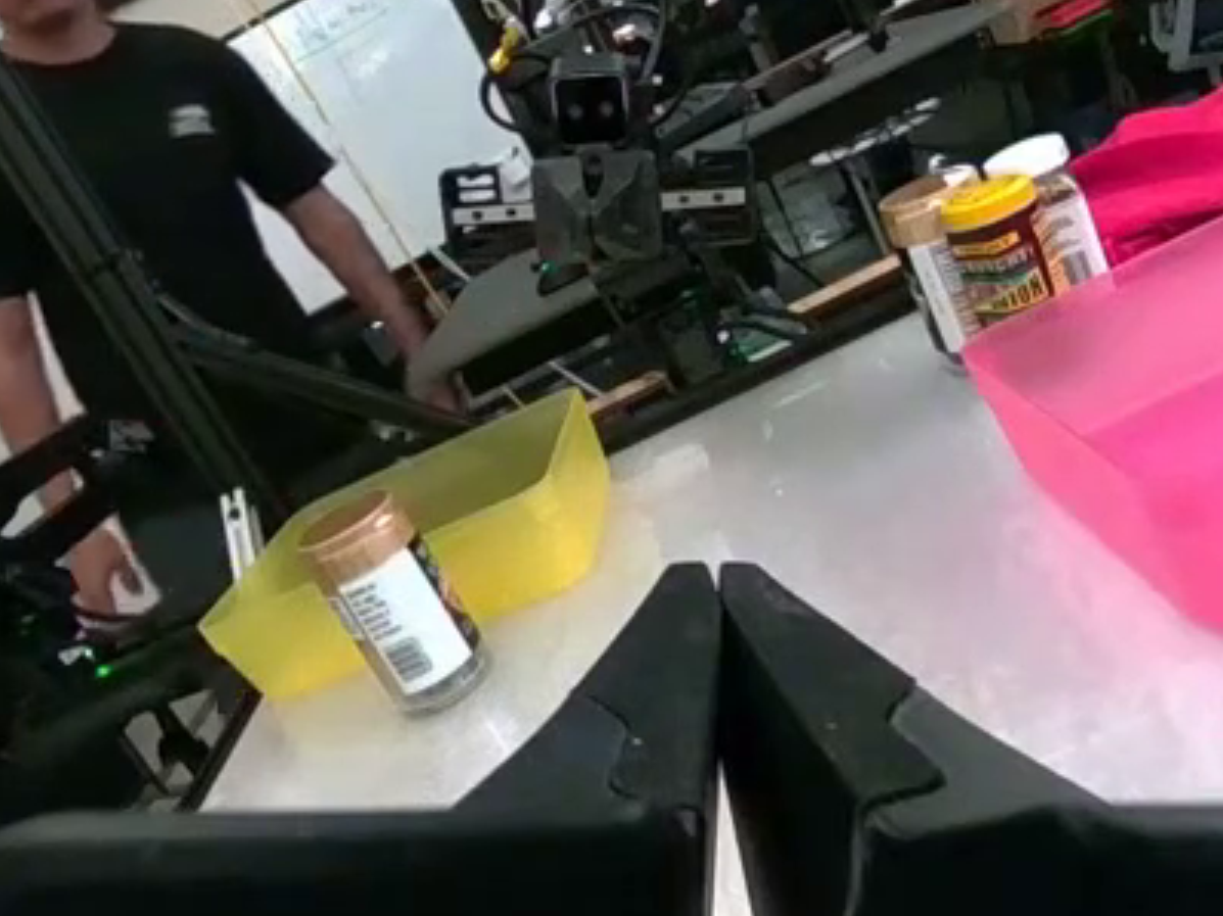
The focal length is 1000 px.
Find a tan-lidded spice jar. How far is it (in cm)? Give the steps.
Position in the image: (369, 556)
Endpoints: (338, 509), (454, 700)
Size in pixels = sqrt((454 - 338)^2 + (700 - 509)^2) = 223 px
Real size: about 11.8 cm
Depth = focal length * real size / size in pixels = 1000 * 11.8 / 223 = 52.9 cm
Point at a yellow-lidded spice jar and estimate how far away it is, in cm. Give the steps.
Position in the image: (994, 206)
Endpoints: (956, 260), (1039, 238)
Size in pixels = sqrt((1039 - 956)^2 + (260 - 238)^2) = 86 px
Real size: about 4.2 cm
Depth = focal length * real size / size in pixels = 1000 * 4.2 / 86 = 48.8 cm
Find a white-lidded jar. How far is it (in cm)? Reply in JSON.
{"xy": [1034, 157], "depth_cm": 55.6}
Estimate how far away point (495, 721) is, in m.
0.49
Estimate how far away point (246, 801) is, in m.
0.54
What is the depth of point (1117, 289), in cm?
45.2
